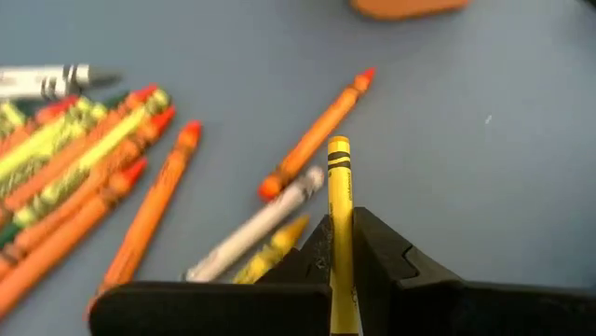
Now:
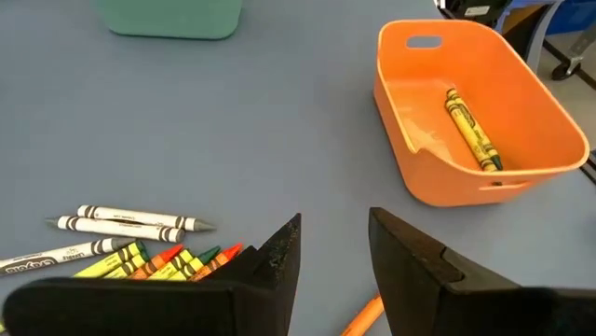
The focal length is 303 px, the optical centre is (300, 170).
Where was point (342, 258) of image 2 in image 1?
[283, 84]
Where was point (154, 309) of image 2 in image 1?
on the gripper
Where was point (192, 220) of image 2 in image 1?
[85, 70]
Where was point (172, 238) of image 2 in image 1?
[60, 92]
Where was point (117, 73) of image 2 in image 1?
out of view
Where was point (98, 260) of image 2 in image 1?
out of view
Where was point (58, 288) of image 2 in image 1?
on the gripper
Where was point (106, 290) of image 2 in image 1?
on the gripper
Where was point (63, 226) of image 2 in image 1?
out of view
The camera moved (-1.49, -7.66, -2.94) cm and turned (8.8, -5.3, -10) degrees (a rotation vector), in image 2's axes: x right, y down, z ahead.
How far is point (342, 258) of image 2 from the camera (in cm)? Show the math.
In image 1: (283, 84)
Lens distortion: small
Corrected for the turn = (283, 84) rotated by (-8.8, 5.3, 10) degrees = (322, 133)
Parallax in y = 133 − 258 = -125 px
Pixels from centre = 133 − 170 = -37 px
Depth = (focal length × move down − pixels from centre × move ahead) / parallax = (303 × (-7.66) − (-37) × (-2.94)) / (-125) = (-2320.98 − 108.78) / (-125) = -2429.76 / (-125) = 19.4 cm
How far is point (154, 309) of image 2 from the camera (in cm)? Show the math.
In image 1: it moves with the camera, so can't triangulate
Depth ≈ 3.6 cm
